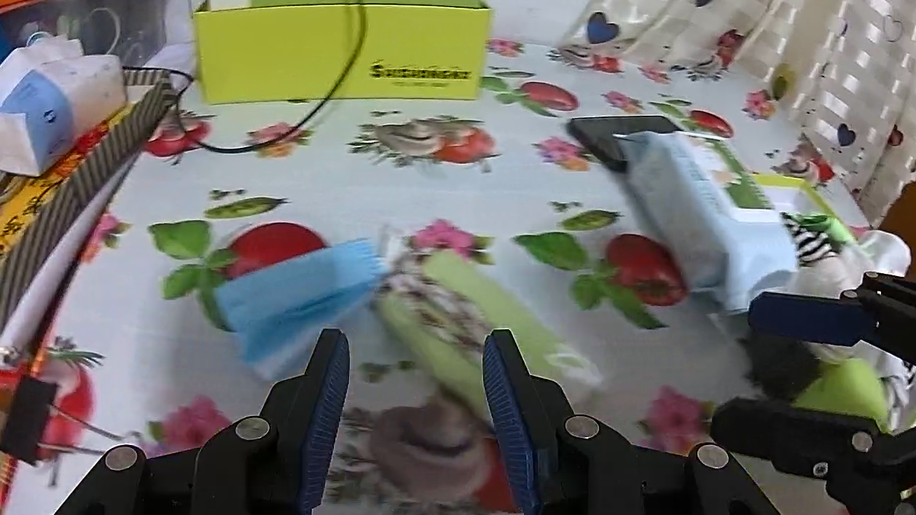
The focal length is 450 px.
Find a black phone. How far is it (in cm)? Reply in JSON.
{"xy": [619, 138], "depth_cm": 35.5}
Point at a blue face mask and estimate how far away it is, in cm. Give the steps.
Position in the image: (297, 298)
Endpoints: (236, 338), (386, 273)
Size in pixels = sqrt((386 - 236)**2 + (338 - 273)**2) = 163 px
True size ~ 8.1 cm
Depth = focal length * true size / size in pixels = 450 * 8.1 / 163 = 22.4 cm
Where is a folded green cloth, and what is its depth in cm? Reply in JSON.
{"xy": [474, 323], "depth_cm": 19.3}
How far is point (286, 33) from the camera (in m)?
0.354
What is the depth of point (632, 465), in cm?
6.4
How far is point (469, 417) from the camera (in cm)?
19.9
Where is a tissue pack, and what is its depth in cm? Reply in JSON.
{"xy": [42, 105], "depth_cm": 26.7}
